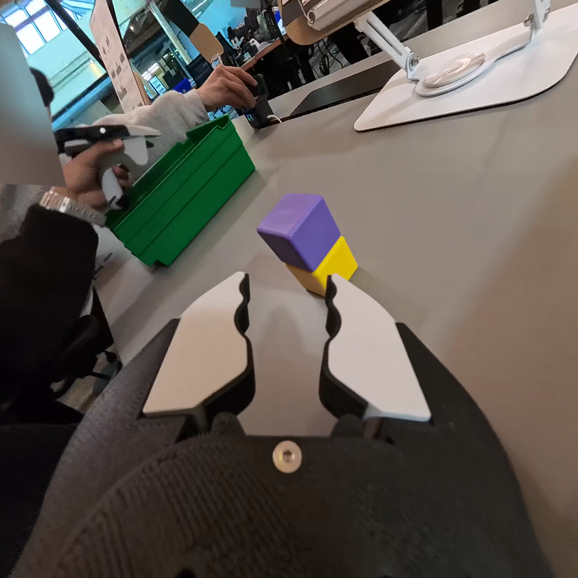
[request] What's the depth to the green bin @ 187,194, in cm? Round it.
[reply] Around 42 cm
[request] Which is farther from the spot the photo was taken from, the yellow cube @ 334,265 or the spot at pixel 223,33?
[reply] The spot at pixel 223,33
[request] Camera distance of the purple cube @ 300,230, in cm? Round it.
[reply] Around 17 cm
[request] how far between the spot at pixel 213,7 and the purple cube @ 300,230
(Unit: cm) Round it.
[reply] Around 653 cm
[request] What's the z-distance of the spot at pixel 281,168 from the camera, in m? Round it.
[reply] Around 0.44 m
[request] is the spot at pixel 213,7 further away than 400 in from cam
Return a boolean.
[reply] False
